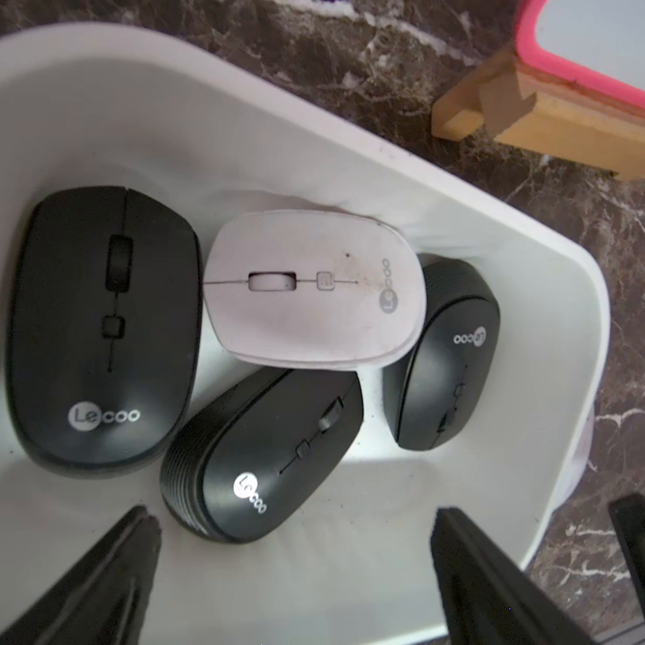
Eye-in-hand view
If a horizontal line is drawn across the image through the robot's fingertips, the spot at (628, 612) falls below it.
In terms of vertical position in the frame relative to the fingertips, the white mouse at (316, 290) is further up.
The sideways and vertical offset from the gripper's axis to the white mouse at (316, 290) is 8mm right and 37mm up.
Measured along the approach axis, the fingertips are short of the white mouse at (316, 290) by 62mm.
